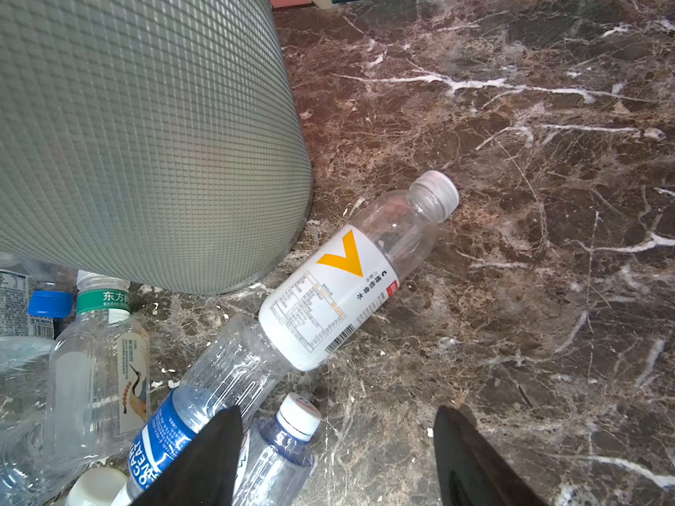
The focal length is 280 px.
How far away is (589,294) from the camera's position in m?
0.24

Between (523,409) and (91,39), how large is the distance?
1.042 feet

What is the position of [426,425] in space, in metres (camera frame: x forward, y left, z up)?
(0.229, -0.073, -0.132)

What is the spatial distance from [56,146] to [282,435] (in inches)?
7.83

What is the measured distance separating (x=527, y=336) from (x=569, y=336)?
0.105 ft

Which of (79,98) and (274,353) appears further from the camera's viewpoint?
(274,353)

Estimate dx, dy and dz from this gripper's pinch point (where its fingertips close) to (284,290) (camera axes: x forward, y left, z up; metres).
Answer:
(0.122, 0.039, 0.026)

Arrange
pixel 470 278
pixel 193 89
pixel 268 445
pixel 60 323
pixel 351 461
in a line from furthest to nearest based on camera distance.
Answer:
1. pixel 60 323
2. pixel 470 278
3. pixel 351 461
4. pixel 268 445
5. pixel 193 89

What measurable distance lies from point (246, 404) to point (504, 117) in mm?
353

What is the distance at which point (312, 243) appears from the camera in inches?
11.48

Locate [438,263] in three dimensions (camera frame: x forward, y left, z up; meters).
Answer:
(0.267, -0.095, -0.010)

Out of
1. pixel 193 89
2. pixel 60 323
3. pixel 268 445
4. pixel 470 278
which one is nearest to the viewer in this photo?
pixel 193 89

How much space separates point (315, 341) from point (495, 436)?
16.0cm

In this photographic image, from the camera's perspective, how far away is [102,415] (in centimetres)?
21.5

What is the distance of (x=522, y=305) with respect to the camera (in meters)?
0.25

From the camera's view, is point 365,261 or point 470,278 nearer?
point 365,261

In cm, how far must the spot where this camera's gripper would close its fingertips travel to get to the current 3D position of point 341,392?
16.5

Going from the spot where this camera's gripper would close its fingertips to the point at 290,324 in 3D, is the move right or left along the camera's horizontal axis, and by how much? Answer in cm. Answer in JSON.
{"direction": "left", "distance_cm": 3.1}

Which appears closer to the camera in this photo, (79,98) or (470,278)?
(79,98)

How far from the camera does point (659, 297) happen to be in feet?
0.77

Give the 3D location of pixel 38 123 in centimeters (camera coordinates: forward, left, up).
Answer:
(9.5, 9.9, 4.0)

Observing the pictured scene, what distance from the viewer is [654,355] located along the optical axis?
222 millimetres

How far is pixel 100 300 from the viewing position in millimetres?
258

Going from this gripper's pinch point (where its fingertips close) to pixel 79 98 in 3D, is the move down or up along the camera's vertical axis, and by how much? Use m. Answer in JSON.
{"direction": "up", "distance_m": 0.103}

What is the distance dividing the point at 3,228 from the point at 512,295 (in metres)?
0.33

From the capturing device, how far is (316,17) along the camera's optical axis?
1.272ft

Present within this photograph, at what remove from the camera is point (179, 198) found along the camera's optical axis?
0.16 m
